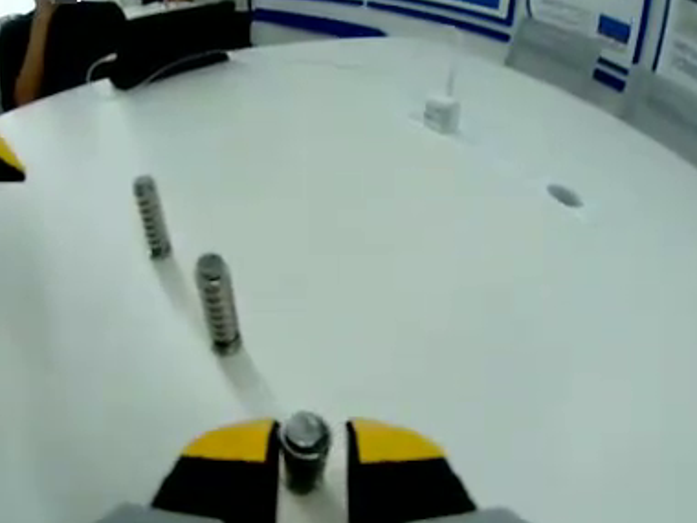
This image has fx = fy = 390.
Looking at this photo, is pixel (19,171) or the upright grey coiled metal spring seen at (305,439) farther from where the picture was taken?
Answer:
It's pixel (19,171).
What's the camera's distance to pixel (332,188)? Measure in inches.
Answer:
Estimated at 12.3 inches.
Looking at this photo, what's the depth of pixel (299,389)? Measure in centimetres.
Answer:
Its depth is about 17.6 centimetres.
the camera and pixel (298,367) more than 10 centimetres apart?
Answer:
Yes
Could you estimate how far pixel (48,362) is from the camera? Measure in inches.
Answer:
6.2 inches or so.
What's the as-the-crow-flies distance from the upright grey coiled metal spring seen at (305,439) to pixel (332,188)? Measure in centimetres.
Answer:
About 23.7 centimetres apart.
